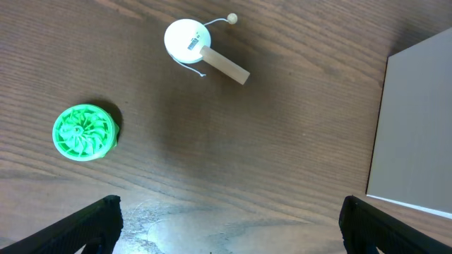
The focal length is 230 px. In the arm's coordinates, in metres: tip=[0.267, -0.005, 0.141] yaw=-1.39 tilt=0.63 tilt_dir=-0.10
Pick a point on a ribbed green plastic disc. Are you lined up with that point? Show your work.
Ribbed green plastic disc: at (85, 127)
Going straight down, the gripper lands at: (198, 179)
Gap right in the image ≈ -0.104 m
Gap up in the image ≈ 0.049 m
Image right, in the arm's axes = (cos(yaw), sin(yaw)) = (cos(-1.39), sin(-1.39)) = (0.180, -0.984)
Image up, in the arm's axes = (-sin(yaw), cos(yaw)) = (0.984, 0.180)
Move = gap right × image right + gap up × image up = -0.104 × (0.180, -0.984) + 0.049 × (0.984, 0.180) = (0.029, 0.111) m
New position = tip + move = (0.267, -0.005) + (0.029, 0.111) = (0.296, 0.106) m
Length of the move = √(0.029² + 0.111²) = 0.115 m
Lined up (within 0.02 m)? 0.115 ≥ 0.02, so no
